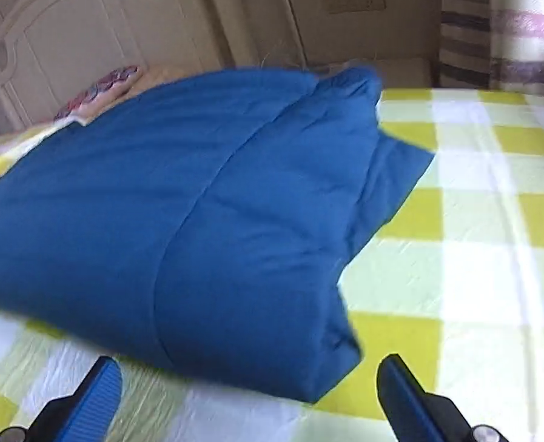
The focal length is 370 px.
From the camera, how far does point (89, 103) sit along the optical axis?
1018 mm

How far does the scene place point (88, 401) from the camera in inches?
3.22

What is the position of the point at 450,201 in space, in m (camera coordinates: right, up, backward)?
(0.125, 0.016, -0.242)

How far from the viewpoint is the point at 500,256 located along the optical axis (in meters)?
0.193

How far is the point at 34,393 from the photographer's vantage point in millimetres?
180

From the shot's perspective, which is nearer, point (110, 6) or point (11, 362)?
point (11, 362)

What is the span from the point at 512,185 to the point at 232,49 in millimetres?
1084

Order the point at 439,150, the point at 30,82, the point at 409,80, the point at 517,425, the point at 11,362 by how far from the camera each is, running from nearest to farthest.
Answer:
the point at 517,425, the point at 11,362, the point at 439,150, the point at 409,80, the point at 30,82

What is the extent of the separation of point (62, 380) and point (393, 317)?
7.64 inches

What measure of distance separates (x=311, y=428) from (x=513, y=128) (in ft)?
1.059

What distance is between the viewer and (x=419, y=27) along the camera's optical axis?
0.908 m

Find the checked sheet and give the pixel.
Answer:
(524, 288)

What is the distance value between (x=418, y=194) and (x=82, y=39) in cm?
153.6

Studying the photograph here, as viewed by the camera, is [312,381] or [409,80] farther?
[409,80]

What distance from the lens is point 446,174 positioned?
0.266 meters

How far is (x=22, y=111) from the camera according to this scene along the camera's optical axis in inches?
65.72

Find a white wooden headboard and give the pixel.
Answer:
(104, 8)

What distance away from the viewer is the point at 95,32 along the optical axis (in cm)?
123.8

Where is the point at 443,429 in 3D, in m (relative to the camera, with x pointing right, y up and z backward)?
(0.041, -0.046, -0.070)
